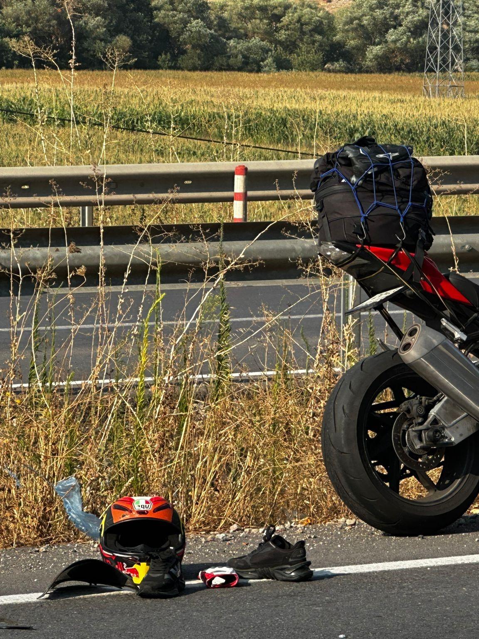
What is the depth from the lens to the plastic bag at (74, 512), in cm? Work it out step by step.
Edge pixels: (61, 480), (97, 540)
True size across the line of sight ≈ 29.3 cm
Size in pixels = √((97 - 61)² + (540 - 480)²) = 70 px
Focal length ≈ 2550 px
Depth = focal length × true size / size in pixels = 2550 × 29.3 / 70 = 1067.4 cm
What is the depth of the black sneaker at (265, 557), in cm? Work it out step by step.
Edge pixels: (227, 565), (311, 570)
True size across the line of sight ≈ 31.3 cm
Size in pixels = √((311 - 227)² + (570 - 565)²) = 84 px
Depth = focal length × true size / size in pixels = 2550 × 31.3 / 84 = 950.2 cm
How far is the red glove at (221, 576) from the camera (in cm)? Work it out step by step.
Edge pixels: (198, 577), (238, 576)
True size across the line of sight ≈ 14.6 cm
Size in pixels = √((238 - 198)² + (577 - 576)²) = 40 px
Depth = focal length × true size / size in pixels = 2550 × 14.6 / 40 = 930.8 cm
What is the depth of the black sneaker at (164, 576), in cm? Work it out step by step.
Edge pixels: (167, 548), (167, 597)
True size across the line of sight ≈ 17.4 cm
Size in pixels = 597 - 548 = 49 px
Depth = focal length × true size / size in pixels = 2550 × 17.4 / 49 = 905.5 cm
